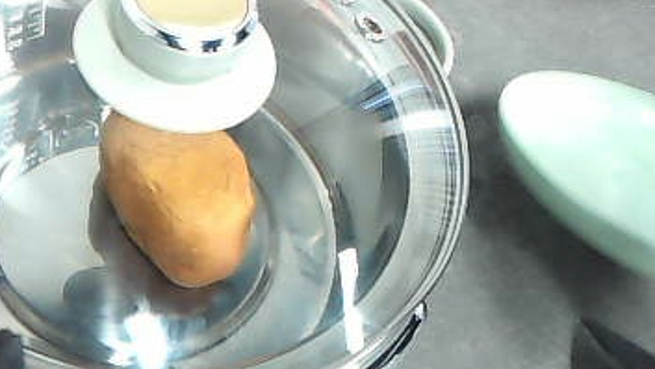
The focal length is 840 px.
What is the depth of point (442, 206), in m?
0.335
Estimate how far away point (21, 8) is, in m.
0.380
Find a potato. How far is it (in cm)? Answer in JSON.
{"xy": [177, 186], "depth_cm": 34.0}
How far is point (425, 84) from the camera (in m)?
0.364
